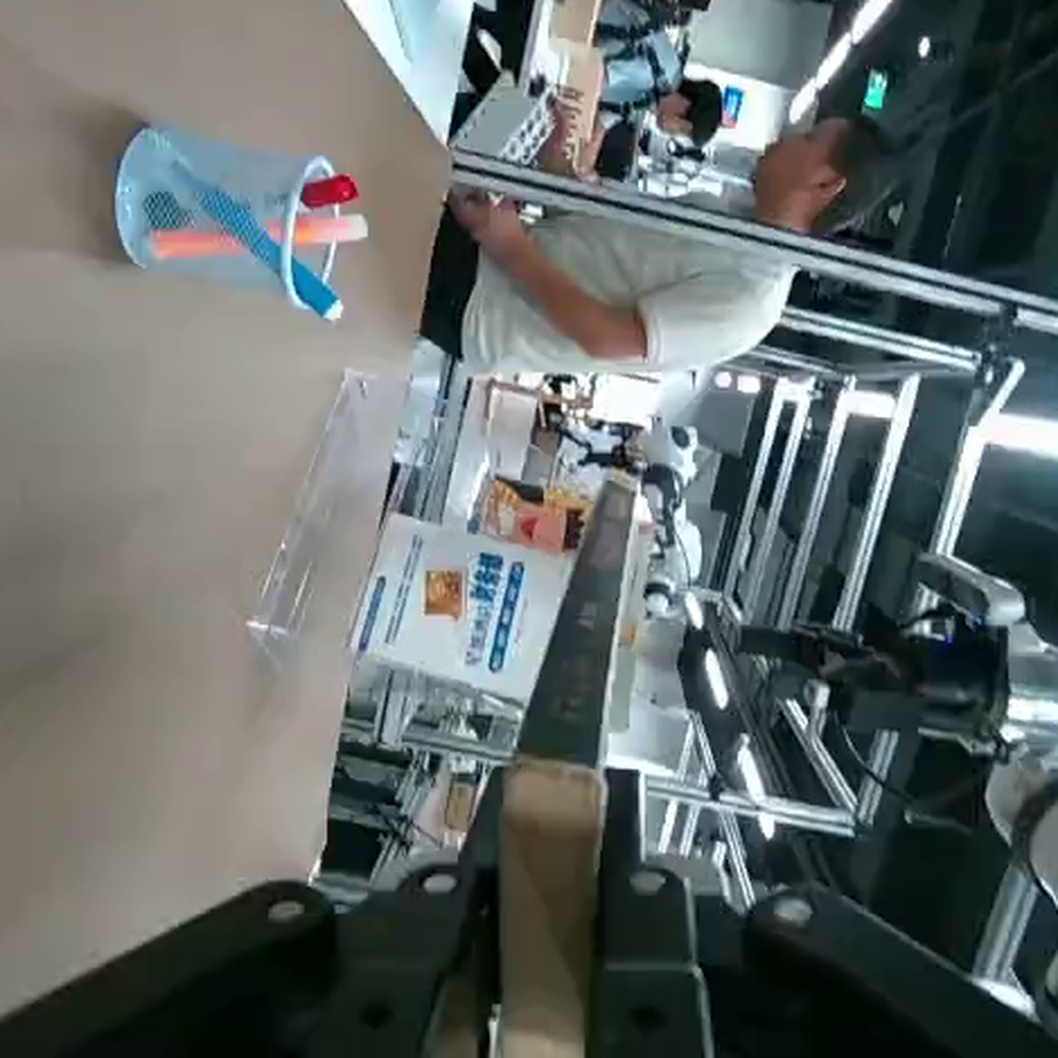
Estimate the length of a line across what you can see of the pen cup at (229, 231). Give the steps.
Real span ≈ 8.0 cm
Opposite edges: (220, 281), (246, 150)
Apparent span = √((246 − 220)² + (281 − 150)²) = 134 px
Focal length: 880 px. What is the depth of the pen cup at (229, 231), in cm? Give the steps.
Depth = focal length × real span / apparent span = 880 × 8.0 / 134 = 52.5 cm
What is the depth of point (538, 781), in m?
0.115
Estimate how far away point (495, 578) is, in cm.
100.6
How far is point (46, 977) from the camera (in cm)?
60.1
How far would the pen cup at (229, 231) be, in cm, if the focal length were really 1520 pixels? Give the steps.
Depth = focal length × real span / apparent span = 1520 × 8.0 / 134 = 90.7 cm
